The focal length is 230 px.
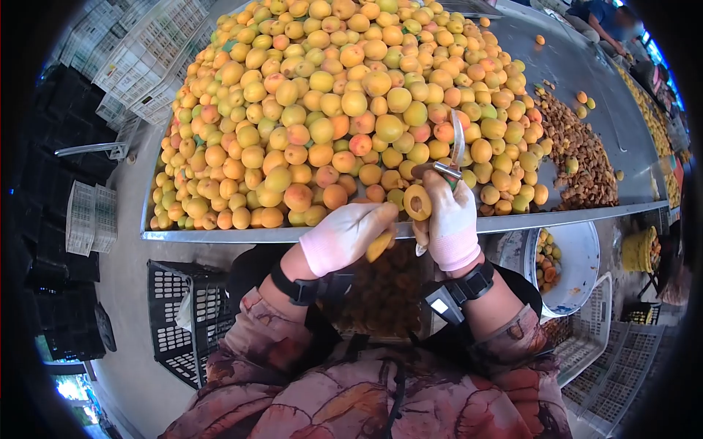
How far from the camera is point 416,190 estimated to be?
0.257 m

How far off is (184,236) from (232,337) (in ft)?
0.954

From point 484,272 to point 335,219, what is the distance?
190mm

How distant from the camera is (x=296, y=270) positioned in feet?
0.815

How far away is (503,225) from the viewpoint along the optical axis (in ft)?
1.071

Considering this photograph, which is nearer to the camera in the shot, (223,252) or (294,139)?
(294,139)

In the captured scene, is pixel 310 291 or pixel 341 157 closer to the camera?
pixel 310 291

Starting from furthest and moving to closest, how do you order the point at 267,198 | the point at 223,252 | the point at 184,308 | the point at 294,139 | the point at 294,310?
the point at 223,252, the point at 184,308, the point at 267,198, the point at 294,139, the point at 294,310

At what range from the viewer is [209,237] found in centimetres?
38.6

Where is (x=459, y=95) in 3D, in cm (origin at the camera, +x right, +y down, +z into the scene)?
(19.1, -22.1, 34.0)

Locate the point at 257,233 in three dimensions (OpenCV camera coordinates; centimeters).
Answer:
(-17.6, 3.2, 37.8)

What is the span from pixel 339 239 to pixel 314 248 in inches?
1.18

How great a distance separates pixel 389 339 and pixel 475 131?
0.515 m

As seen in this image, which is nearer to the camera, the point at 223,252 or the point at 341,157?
the point at 341,157

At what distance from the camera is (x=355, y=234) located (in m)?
0.245

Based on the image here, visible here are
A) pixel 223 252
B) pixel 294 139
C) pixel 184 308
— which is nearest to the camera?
pixel 294 139

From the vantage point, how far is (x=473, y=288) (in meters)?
0.233

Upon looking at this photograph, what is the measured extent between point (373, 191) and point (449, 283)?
0.201 metres

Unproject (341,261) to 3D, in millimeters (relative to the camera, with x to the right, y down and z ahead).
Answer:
(-15, 50, 246)

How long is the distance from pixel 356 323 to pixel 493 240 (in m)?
0.564

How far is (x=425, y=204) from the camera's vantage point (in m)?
0.248

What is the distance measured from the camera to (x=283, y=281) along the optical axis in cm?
25.0

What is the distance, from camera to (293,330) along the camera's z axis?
26.4 cm
